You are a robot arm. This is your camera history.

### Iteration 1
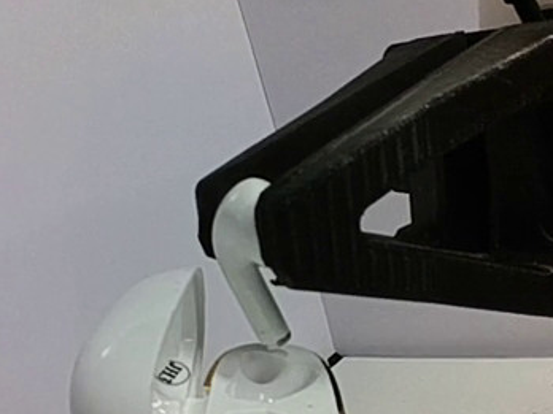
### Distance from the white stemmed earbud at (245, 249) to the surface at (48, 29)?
0.678 metres

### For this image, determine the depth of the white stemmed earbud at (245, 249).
0.089 metres

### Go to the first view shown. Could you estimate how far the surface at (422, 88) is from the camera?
0.098 metres


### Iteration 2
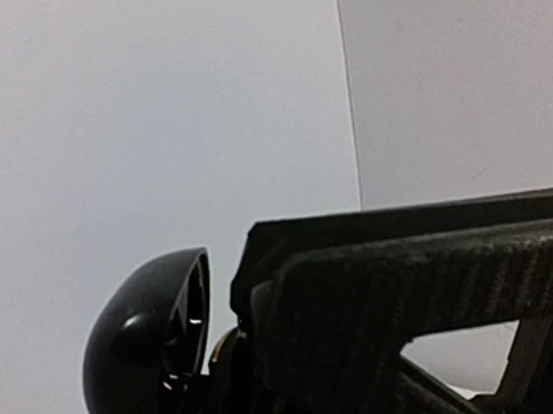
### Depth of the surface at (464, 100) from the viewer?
0.842 metres


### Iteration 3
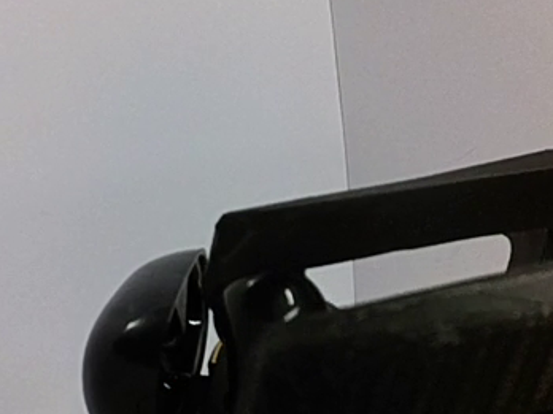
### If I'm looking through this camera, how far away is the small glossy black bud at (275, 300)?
0.083 metres

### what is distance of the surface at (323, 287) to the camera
0.980 metres

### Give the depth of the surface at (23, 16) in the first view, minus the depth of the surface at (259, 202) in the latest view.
-0.225 metres

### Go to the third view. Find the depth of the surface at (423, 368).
0.039 metres

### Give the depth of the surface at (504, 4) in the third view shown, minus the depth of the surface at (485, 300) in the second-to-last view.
0.691 metres

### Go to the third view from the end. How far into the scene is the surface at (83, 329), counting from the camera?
0.634 metres

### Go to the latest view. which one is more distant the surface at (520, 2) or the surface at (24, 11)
The surface at (520, 2)

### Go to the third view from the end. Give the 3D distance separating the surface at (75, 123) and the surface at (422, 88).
0.646 metres

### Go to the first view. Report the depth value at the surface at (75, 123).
0.668 metres

